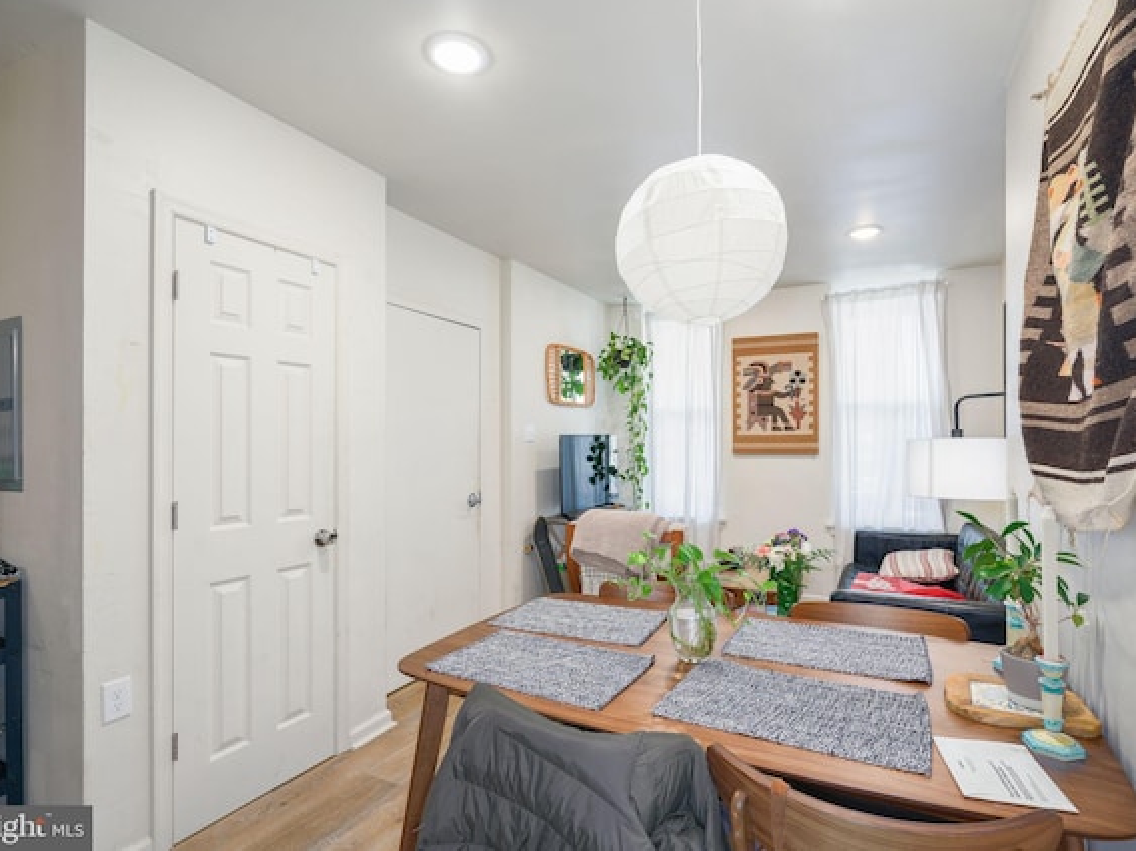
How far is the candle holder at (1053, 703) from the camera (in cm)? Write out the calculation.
Edges: (1038, 657), (1062, 761)
Actual size ≈ 19.8 cm
Apparent size = sqrt((1062 - 1038)^2 + (761 - 657)^2) = 107 px
Focal length ≈ 620 px
Distance from the camera = focal length * actual size / apparent size = 620 * 19.8 / 107 = 114.7 cm
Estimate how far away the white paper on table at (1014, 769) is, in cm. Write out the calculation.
Edges: (933, 737), (1078, 812)
Actual size ≈ 27.3 cm
Apparent size = sqrt((1078 - 933)^2 + (812 - 737)^2) = 163 px
Distance from the camera = focal length * actual size / apparent size = 620 * 27.3 / 163 = 103.8 cm
